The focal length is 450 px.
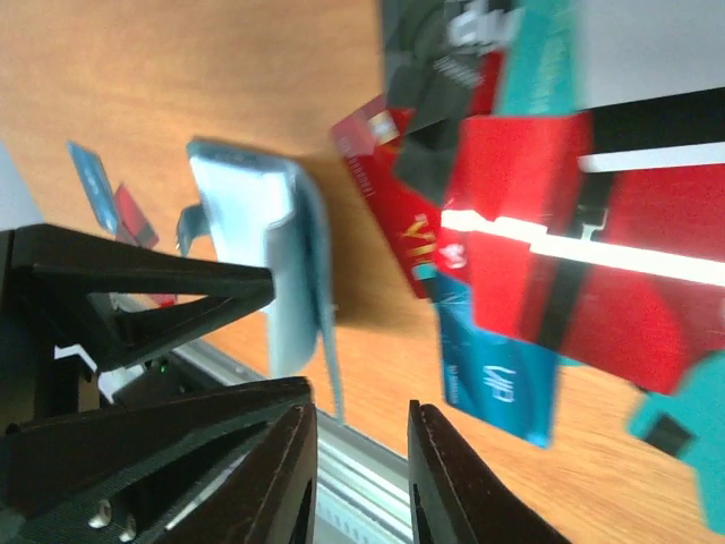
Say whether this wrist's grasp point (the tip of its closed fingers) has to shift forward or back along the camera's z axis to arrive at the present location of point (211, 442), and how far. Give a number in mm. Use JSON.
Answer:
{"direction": "forward", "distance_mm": 44}

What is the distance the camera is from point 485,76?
5.31 inches

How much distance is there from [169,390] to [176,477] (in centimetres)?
35.3

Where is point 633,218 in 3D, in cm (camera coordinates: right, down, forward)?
(7.8, -1.4, 12.6)

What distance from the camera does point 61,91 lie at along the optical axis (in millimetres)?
340

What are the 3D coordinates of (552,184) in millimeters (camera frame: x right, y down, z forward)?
(59, -26, 136)

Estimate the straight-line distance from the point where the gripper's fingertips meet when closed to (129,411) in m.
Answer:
0.06

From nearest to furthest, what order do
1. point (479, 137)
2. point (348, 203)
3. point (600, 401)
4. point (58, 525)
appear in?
1. point (58, 525)
2. point (479, 137)
3. point (600, 401)
4. point (348, 203)

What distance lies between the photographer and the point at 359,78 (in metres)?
0.17

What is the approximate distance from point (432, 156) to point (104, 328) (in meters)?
0.13

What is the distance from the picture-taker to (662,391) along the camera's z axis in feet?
0.48

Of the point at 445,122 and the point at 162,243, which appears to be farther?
the point at 162,243

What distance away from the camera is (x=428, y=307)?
0.672 ft

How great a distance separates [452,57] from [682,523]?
0.648 feet

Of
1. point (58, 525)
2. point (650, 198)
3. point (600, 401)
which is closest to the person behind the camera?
point (58, 525)

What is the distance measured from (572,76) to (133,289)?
5.75 inches

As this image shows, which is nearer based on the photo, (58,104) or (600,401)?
(600,401)

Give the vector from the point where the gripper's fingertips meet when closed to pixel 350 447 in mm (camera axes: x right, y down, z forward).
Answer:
(-7, 98, 233)

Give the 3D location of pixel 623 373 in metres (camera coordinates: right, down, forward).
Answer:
(0.091, 0.036, 0.152)

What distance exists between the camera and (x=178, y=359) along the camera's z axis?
47.2 cm

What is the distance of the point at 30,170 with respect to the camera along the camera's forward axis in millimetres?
498

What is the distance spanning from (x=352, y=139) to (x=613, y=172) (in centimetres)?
9.9

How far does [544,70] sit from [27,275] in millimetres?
160

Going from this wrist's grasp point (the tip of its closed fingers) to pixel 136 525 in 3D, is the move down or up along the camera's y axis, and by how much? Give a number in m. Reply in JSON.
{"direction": "down", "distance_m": 0.042}

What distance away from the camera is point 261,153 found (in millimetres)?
226

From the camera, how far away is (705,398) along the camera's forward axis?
142mm
